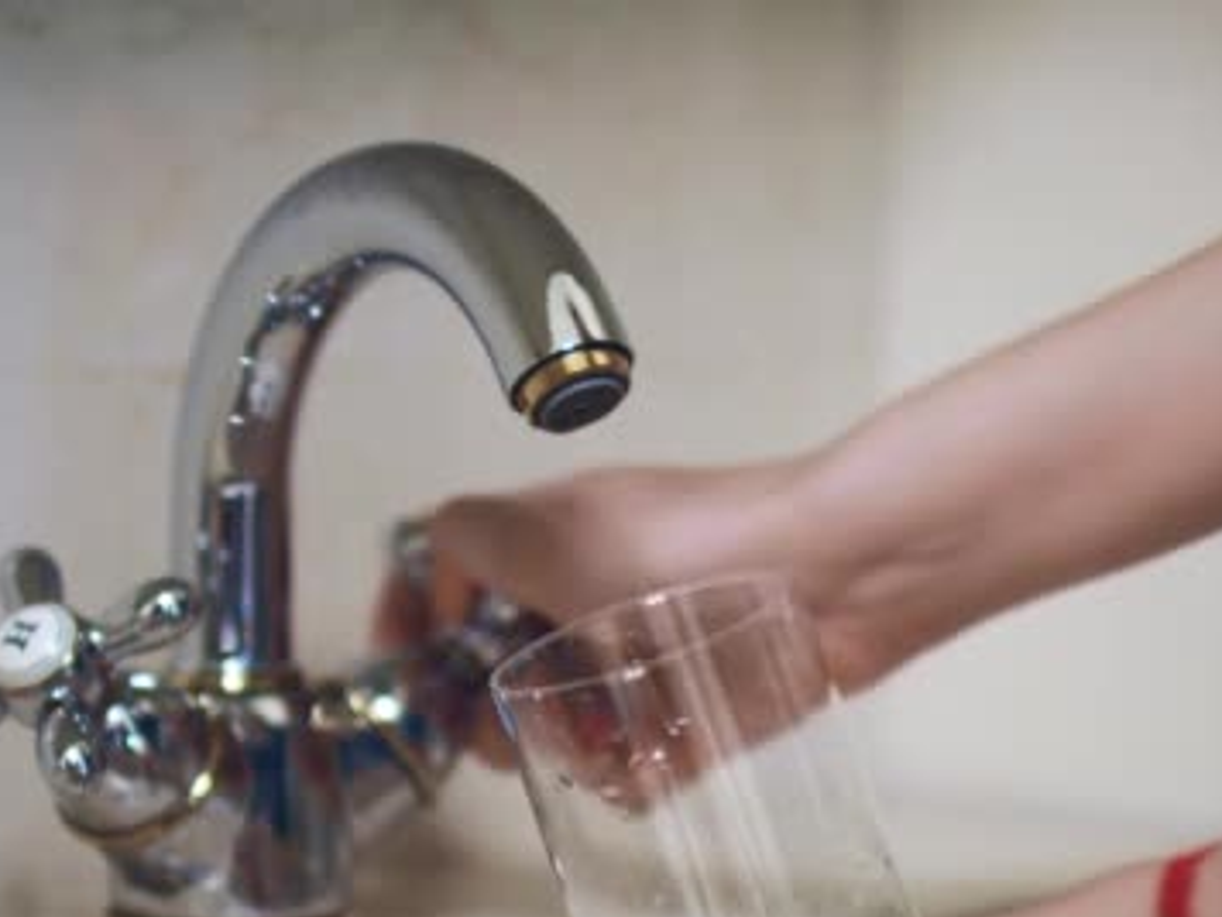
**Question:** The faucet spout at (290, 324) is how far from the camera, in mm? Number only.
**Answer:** 767

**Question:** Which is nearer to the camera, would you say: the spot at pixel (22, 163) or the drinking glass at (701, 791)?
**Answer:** drinking glass at (701, 791)

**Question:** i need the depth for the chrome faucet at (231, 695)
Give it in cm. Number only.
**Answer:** 78

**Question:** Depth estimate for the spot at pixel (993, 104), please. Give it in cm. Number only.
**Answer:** 104

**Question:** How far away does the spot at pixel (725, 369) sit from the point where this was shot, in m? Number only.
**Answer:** 1.01

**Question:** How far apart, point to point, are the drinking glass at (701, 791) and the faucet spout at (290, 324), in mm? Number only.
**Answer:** 173

